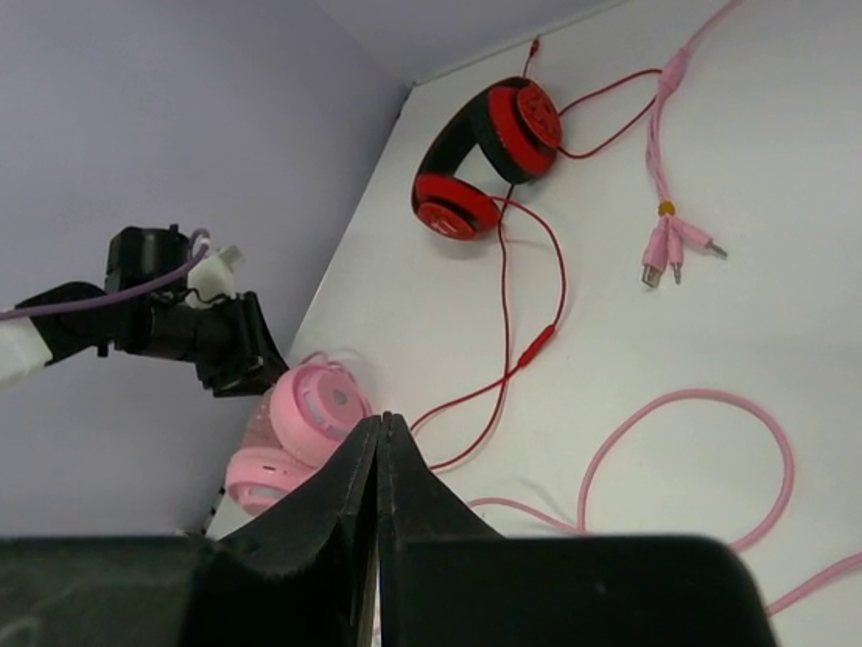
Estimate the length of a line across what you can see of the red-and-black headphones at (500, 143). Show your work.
Physical size ≈ 15.7 cm
Edges: (425, 224), (546, 95)
Apparent size = √((546 − 425)² + (224 − 95)²) = 177 px
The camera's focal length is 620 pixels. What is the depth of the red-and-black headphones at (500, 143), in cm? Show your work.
Depth = focal length × physical size / apparent size = 620 × 15.7 / 177 = 55.0 cm
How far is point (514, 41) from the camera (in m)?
0.721
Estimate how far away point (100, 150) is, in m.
0.728
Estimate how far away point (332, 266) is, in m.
0.831
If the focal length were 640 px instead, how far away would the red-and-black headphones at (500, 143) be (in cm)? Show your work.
Depth = focal length × physical size / apparent size = 640 × 15.7 / 177 = 56.8 cm
